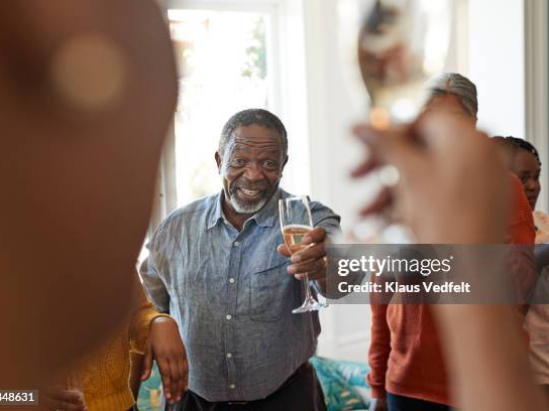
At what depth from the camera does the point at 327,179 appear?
358cm

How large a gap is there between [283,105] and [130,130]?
362cm

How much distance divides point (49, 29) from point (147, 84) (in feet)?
0.17

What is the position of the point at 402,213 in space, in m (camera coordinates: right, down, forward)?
(0.08, 0.01, 0.40)

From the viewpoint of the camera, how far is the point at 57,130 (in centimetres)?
26

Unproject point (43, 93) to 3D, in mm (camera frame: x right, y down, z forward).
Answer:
(-98, -48, 254)

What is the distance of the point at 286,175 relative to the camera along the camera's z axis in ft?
12.6

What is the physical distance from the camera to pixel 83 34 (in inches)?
10.1

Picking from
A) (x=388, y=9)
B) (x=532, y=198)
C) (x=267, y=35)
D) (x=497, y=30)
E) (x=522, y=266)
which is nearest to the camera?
(x=388, y=9)

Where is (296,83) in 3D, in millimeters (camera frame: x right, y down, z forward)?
(134, -755, 3688)

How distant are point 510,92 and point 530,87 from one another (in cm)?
9

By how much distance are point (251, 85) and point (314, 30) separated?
21.8 inches

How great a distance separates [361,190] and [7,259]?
353cm

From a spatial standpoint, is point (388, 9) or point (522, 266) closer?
point (388, 9)

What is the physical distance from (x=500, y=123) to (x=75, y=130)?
2.87m

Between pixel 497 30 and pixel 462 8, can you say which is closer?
pixel 462 8

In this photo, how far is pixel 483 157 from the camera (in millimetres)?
353

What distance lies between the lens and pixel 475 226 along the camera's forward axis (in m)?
0.35

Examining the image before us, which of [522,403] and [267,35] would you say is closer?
[522,403]

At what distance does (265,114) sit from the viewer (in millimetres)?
1764

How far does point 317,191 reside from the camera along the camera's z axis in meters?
3.60

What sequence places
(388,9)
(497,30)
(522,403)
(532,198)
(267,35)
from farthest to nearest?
(267,35) → (497,30) → (532,198) → (388,9) → (522,403)

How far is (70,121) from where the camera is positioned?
0.26 metres
